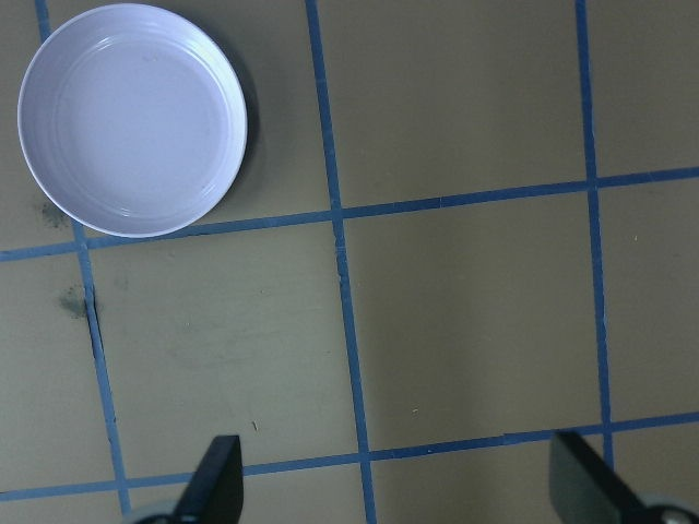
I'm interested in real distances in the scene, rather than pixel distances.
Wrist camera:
What distance separates pixel (389, 362) from pixel (168, 472)? Reply in plain English.

Best guess: 0.244 m.

Determine whether pixel (548, 348) is located at a distance greater than 0.2 m from the camera. (Y/N)

Y

Less than 1 m between the lens and pixel (655, 338)? (Y/N)

Y

What is the distance between pixel (145, 133) and pixel (213, 370), measured point to point? Reply in plain English.

approx 0.230 m

Please report the distance between the lens and pixel (213, 370). Reply in plain English.

It's roughly 0.488 m from the lens.

